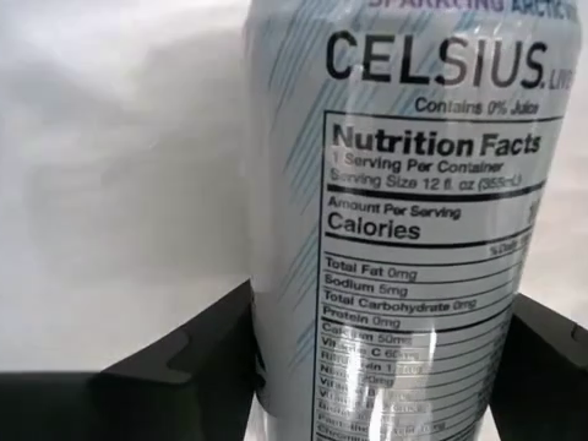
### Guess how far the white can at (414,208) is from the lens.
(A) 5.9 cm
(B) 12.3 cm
A

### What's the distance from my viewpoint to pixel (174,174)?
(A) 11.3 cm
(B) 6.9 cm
A

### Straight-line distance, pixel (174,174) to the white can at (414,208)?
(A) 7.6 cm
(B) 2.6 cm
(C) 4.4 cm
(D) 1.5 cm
A

